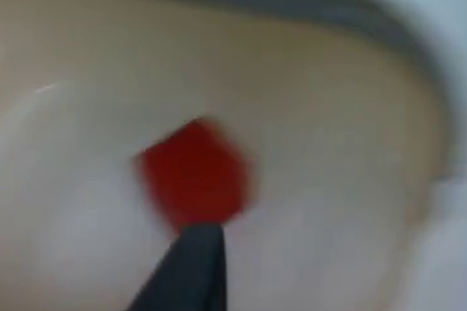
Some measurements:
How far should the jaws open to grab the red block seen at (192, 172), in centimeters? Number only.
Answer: 6.1
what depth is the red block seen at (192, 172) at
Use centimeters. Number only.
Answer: 48.1
